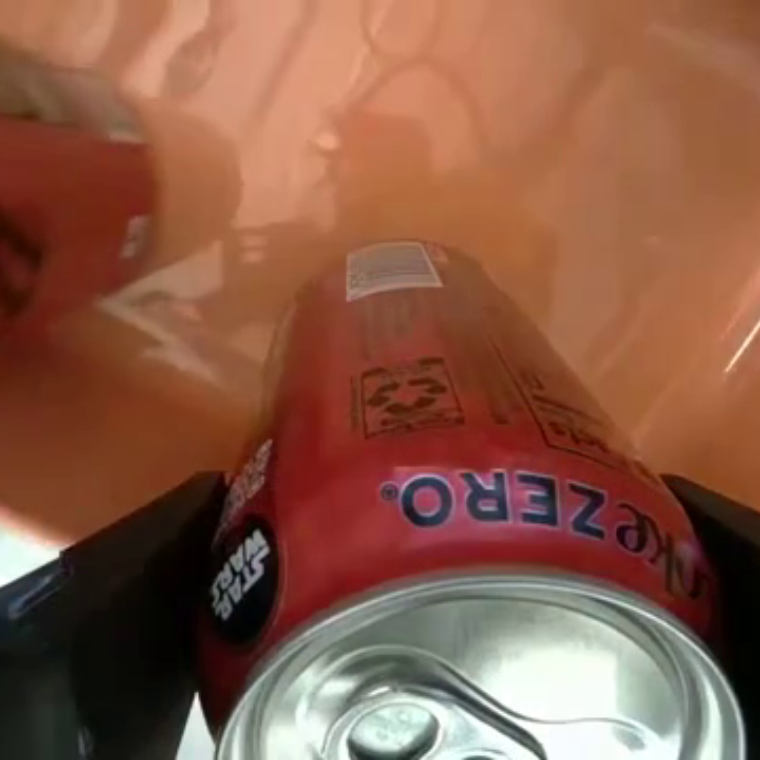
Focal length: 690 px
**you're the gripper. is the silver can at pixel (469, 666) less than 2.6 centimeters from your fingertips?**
no

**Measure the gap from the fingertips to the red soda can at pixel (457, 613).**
Right now, the red soda can at pixel (457, 613) is 4.4 centimeters from the gripper tips.

